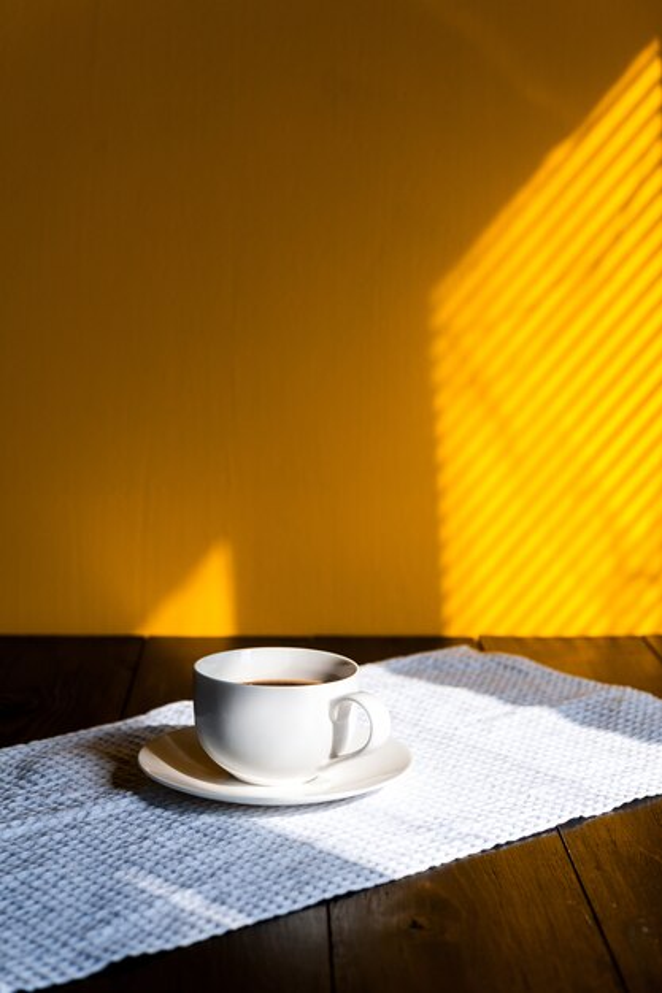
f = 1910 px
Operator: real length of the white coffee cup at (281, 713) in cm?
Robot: I'd guess 10.6 cm.
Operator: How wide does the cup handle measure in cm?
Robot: 3.5 cm wide.
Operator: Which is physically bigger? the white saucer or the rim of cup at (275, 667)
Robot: That's the white saucer.
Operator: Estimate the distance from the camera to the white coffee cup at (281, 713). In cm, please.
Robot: The white coffee cup at (281, 713) sits about 102.7 cm away.
